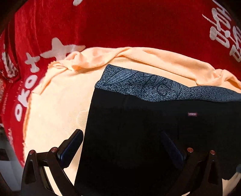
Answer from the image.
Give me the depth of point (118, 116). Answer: The depth is 16.1 cm.
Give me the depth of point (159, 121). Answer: The depth is 15.1 cm.
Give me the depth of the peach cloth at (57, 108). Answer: The depth is 17.3 cm.
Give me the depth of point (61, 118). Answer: The depth is 16.4 cm.
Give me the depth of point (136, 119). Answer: The depth is 15.7 cm.
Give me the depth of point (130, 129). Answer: The depth is 15.0 cm.
